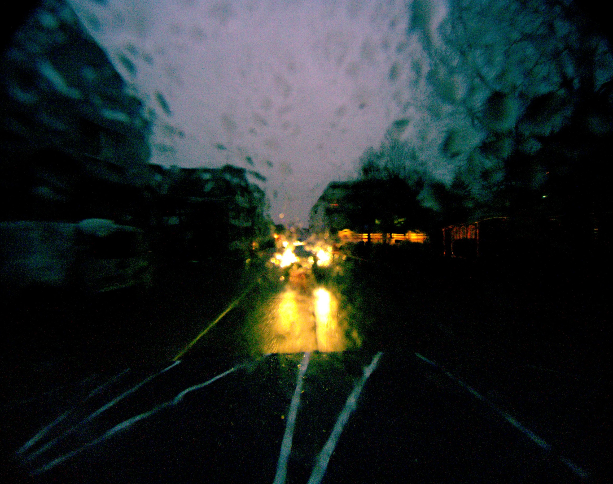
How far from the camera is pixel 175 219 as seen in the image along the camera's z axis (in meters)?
19.4

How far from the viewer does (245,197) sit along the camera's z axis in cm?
2391

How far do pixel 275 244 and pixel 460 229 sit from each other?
39.4m

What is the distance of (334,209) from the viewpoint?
145 ft

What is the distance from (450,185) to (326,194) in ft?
86.6

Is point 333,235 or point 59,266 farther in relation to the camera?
point 333,235

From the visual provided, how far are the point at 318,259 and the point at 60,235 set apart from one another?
7.63 metres

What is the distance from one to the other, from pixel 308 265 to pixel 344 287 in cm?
225

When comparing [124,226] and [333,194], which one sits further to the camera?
[333,194]

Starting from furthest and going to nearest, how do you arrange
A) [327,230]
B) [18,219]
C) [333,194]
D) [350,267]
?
[333,194], [327,230], [350,267], [18,219]

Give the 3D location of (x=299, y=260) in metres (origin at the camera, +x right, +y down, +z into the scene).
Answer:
(-0.37, 0.69, 9.23)

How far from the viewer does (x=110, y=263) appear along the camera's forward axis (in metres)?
4.13

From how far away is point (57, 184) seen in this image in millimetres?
6789

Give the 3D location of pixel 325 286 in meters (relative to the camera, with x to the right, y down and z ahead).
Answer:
(0.63, 1.49, 7.65)

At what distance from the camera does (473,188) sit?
18.5 meters

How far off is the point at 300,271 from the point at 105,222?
7904 millimetres

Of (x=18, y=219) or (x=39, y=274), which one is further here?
(x=18, y=219)

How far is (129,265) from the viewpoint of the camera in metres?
4.57

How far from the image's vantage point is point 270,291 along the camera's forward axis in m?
7.27

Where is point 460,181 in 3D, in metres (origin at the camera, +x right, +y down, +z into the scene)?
(13.32, -5.51, 18.74)

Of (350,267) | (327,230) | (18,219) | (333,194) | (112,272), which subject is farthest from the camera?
(333,194)

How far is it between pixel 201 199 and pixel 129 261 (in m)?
16.2

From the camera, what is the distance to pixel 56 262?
11.8 ft
